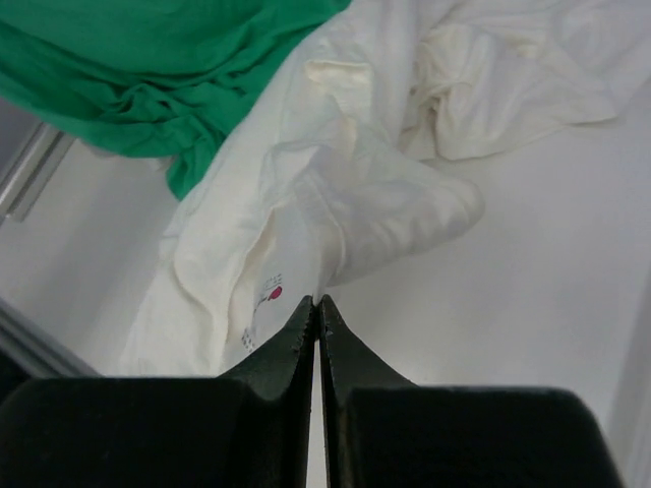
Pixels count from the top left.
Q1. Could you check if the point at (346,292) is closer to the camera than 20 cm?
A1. no

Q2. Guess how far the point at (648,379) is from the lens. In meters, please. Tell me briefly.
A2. Measured from the camera, the point at (648,379) is 0.302 m away.

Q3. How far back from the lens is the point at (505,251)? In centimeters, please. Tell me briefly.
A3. The camera is separated from the point at (505,251) by 36.1 cm.

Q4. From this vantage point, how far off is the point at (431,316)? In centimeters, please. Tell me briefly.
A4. The distance from the camera to the point at (431,316) is 36.3 cm.

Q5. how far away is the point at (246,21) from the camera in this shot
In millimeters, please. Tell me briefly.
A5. Looking through the camera, the point at (246,21) is about 459 mm away.

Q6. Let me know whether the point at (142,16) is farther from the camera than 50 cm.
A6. no

